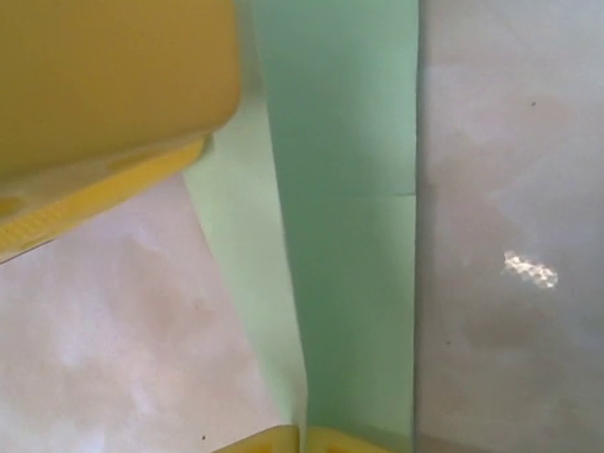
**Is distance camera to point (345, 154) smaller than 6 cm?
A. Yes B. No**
B

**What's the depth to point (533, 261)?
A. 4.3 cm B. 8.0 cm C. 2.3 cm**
B

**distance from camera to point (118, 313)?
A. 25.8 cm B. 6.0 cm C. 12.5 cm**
C

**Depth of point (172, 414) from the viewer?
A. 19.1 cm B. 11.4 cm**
B

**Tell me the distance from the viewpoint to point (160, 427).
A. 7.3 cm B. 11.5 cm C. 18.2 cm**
B

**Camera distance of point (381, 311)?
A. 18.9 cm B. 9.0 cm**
B

